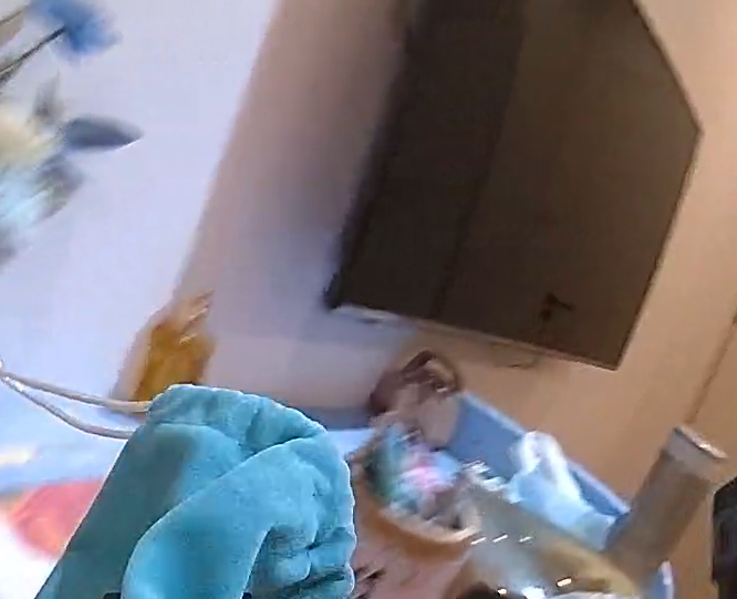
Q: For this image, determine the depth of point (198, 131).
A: Around 561 millimetres
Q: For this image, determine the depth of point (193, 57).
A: Around 529 millimetres
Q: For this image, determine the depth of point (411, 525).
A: Around 350 millimetres
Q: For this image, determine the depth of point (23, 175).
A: Around 346 millimetres
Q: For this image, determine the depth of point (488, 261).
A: Around 810 millimetres
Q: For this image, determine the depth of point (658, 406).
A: Around 2168 millimetres
